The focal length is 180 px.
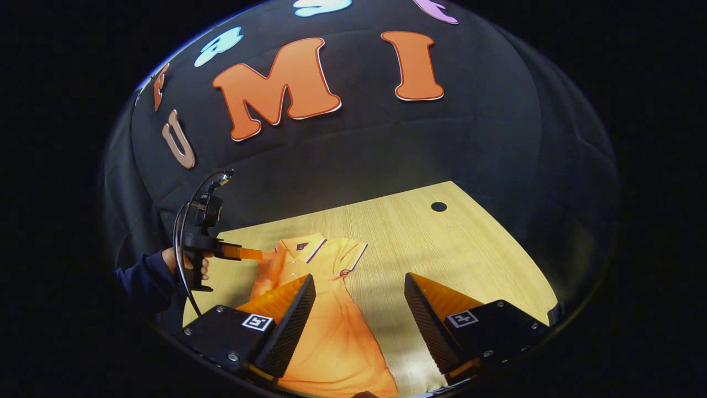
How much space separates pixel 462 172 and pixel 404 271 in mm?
507

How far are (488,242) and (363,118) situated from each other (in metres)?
0.52

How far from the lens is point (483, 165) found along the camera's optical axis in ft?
1.91

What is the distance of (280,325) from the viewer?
0.07 meters

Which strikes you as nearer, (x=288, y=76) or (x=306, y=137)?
(x=288, y=76)

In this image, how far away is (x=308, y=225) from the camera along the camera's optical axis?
62.0cm

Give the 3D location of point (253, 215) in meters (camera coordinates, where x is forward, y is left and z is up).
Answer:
(0.652, 0.423, -0.057)

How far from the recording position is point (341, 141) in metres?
0.49

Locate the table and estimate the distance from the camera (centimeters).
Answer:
[441, 242], 41.9 centimeters

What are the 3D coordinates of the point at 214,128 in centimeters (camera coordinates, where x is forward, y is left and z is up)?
(38.7, 45.5, 27.6)

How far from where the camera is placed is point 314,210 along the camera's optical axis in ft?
2.19

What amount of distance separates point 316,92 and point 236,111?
0.809 feet

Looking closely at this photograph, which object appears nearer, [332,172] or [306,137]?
[306,137]

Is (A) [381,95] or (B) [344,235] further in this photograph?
(B) [344,235]

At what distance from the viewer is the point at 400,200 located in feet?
2.07

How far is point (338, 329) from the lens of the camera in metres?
0.27

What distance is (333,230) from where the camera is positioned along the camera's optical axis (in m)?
0.57

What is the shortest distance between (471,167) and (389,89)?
46.9 cm
